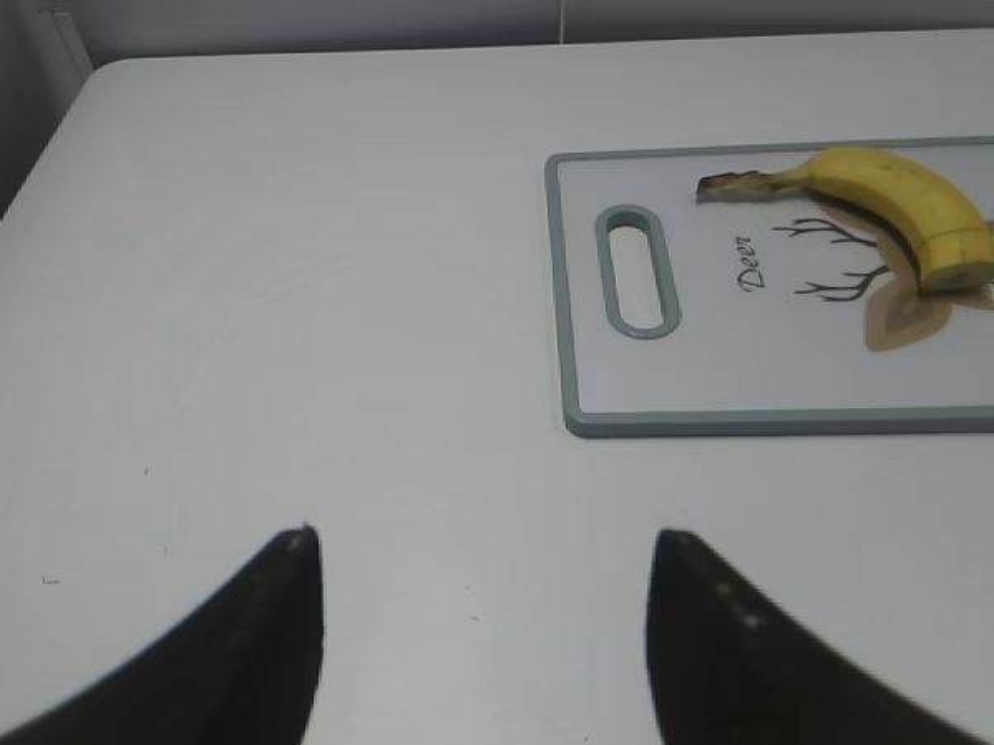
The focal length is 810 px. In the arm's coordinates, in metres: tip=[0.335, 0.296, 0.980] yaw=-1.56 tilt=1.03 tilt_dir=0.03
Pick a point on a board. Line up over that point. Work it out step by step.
Board: pixel (797, 331)
Going straight down, the gripper lands: below the picture
Error right in the picture ≈ 0.167 m
Error up in the picture ≈ 0.240 m
Picture right, in the arm's axes = (cos(yaw), sin(yaw)) = (cos(-1.56), sin(-1.56)) = (0.011, -1.000)
Picture up, in the arm's axes = (-sin(yaw), cos(yaw)) = (1.000, 0.011)
Move = error right * picture right + error up * picture up = 0.167 * (0.011, -1.000) + 0.240 * (1.000, 0.011) = (0.242, -0.164) m
Target = tip + move = (0.335, 0.296) + (0.242, -0.164) = (0.577, 0.132) m
Length of the move = sqrt(0.242^2 + (-0.164)^2) = 0.292 m
Lined up before moving (within 0.02 m)? 0.292 >= 0.02, so no
